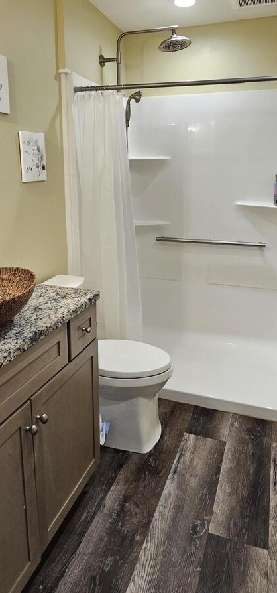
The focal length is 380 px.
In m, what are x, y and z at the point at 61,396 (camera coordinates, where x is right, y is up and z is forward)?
(-0.27, -0.35, 1.46)

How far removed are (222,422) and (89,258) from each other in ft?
4.03

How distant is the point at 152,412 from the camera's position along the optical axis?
2051 millimetres

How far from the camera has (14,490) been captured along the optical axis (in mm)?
1255

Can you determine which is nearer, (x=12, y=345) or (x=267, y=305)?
(x=12, y=345)

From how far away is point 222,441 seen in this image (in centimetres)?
211

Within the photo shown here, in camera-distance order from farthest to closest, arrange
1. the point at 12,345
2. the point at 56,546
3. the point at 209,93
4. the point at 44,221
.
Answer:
1. the point at 209,93
2. the point at 44,221
3. the point at 56,546
4. the point at 12,345

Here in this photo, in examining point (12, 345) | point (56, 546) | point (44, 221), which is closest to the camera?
point (12, 345)

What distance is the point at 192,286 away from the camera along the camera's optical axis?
117 inches

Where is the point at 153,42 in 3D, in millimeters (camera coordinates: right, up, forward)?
(106, 1859, 2532)

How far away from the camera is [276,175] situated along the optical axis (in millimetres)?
2502

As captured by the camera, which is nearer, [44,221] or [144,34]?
[44,221]

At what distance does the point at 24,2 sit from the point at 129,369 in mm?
1777

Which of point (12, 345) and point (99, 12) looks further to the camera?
point (99, 12)

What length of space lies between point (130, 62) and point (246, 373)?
2407mm

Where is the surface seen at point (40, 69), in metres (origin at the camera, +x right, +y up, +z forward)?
(-0.49, 1.13, 1.77)

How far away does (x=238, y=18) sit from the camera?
2.25m

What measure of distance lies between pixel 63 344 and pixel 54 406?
210mm

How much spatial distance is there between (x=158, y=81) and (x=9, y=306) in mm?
2254

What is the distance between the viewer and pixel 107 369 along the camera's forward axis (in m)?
1.89

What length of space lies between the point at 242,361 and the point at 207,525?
50.7 inches

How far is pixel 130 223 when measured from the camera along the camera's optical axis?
225cm

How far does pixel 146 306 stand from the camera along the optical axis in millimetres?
3138
